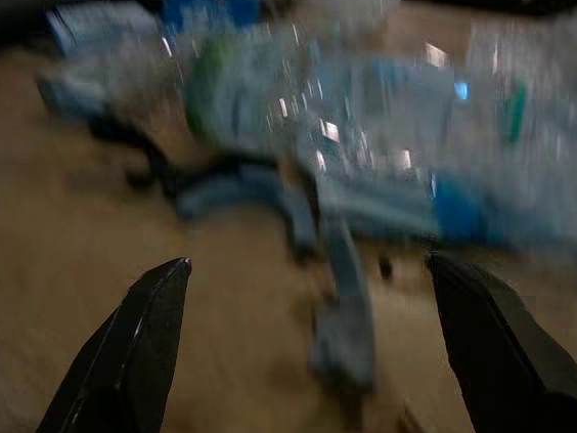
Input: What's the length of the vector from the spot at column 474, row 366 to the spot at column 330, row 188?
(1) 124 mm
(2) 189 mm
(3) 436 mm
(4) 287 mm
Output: (1) 124 mm
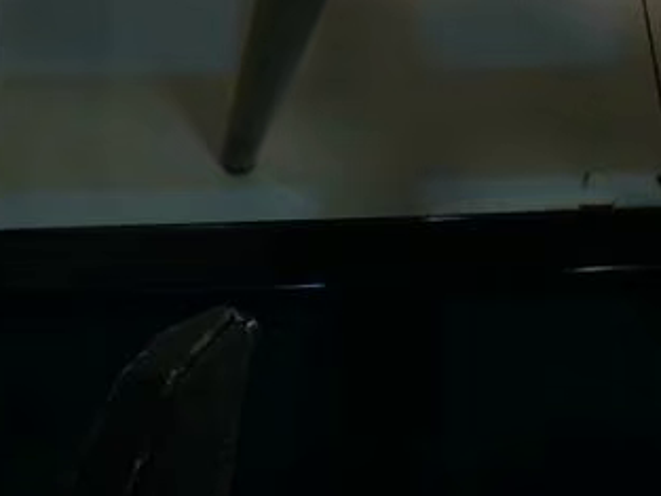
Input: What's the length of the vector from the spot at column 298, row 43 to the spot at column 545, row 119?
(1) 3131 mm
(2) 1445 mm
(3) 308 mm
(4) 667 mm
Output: (3) 308 mm
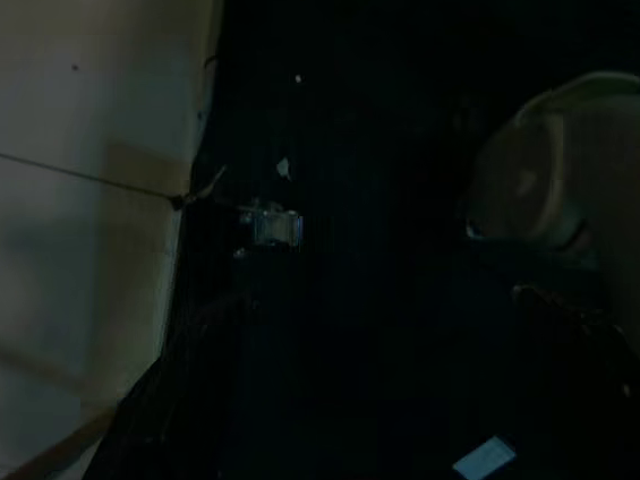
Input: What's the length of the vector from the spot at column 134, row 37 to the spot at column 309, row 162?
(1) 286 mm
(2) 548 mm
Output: (1) 286 mm
